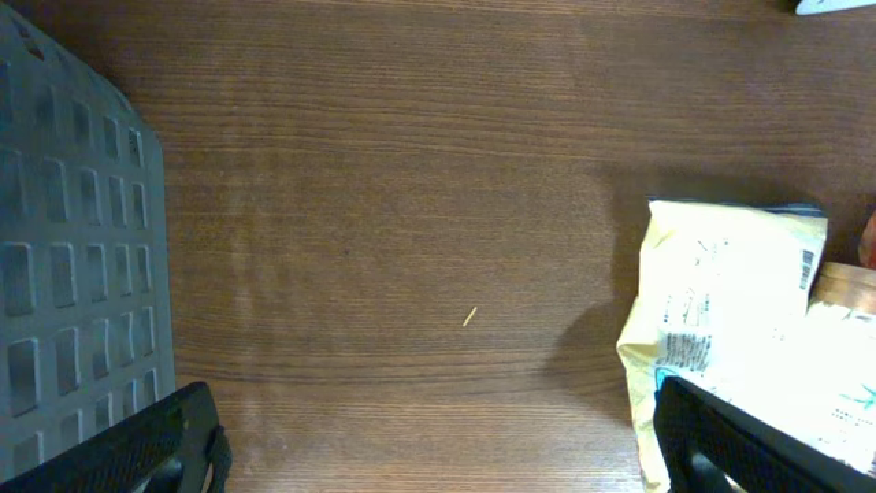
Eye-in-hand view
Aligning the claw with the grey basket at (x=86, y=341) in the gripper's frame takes 6 inches left and 2 inches down.
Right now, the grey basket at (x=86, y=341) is 8 inches from the gripper tips.
